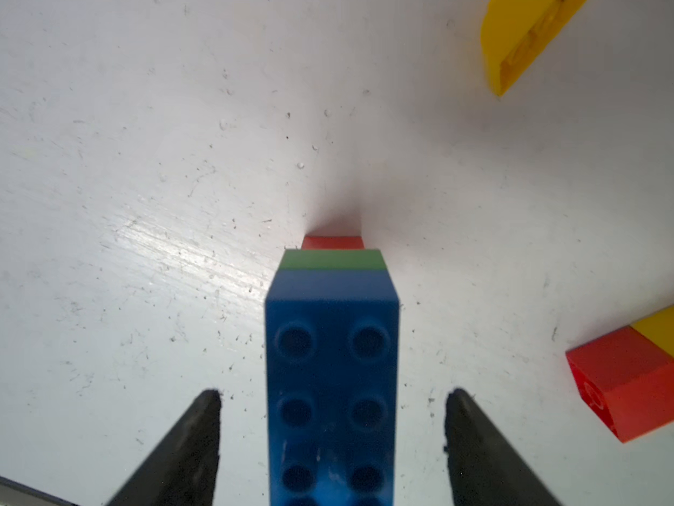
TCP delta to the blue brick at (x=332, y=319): 0.001 m to the left, then 0.028 m up, then 0.001 m forward
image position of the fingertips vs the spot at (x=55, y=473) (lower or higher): higher
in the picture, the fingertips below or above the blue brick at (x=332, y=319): below
